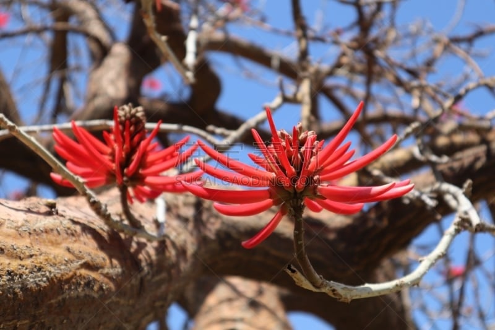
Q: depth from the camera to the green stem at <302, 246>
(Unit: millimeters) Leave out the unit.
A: 453
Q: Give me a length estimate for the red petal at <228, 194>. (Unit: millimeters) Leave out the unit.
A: 48
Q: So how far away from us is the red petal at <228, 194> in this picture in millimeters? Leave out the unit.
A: 452
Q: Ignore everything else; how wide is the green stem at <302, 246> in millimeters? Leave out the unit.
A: 7
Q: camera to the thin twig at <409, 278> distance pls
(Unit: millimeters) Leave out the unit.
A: 481
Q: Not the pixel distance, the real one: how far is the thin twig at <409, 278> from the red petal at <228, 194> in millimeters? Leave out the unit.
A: 124
